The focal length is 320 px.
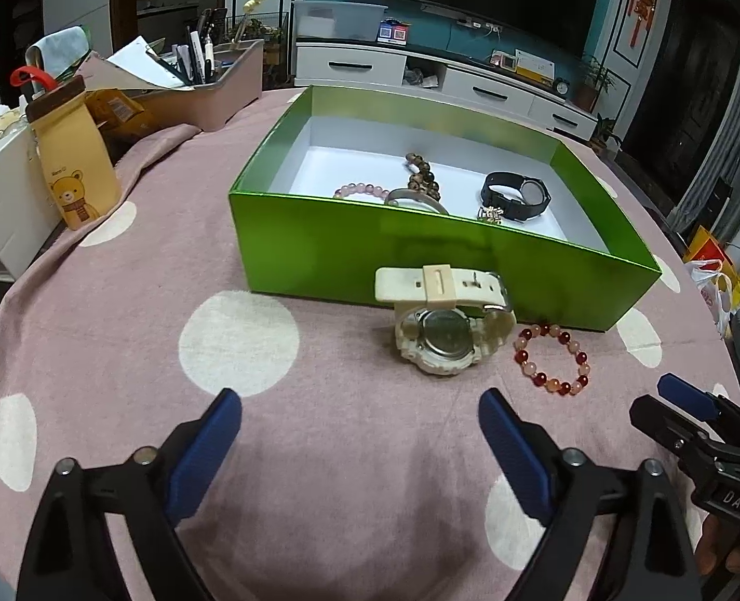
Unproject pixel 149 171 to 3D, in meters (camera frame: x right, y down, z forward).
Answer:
(-0.236, -0.140, 0.262)

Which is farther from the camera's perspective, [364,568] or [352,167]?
[352,167]

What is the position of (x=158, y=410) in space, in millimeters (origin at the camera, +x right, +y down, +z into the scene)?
(-111, 58, 133)

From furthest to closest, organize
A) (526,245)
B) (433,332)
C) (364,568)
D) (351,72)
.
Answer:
(351,72) → (433,332) → (526,245) → (364,568)

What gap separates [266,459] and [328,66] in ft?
6.074

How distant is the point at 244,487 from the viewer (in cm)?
12.1

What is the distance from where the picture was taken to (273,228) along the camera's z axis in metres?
0.147

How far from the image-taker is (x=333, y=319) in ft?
0.609

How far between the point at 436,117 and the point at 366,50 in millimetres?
1560

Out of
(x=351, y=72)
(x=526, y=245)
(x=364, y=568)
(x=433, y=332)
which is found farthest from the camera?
(x=351, y=72)

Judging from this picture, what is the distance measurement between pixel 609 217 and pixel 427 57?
67.53 inches

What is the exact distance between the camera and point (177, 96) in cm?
26.9

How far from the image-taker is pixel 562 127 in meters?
1.652

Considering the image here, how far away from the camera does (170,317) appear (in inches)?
6.61

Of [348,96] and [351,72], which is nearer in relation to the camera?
[348,96]

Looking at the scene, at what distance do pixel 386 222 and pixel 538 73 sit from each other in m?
2.399

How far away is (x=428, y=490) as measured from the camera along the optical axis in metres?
0.132

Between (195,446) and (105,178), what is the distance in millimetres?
284

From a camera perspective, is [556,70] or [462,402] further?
[556,70]

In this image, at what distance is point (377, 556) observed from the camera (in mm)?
110

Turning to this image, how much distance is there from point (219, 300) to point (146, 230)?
0.362 feet

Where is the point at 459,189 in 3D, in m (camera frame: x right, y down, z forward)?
(0.088, -0.109, 0.293)

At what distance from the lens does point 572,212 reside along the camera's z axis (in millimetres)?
264
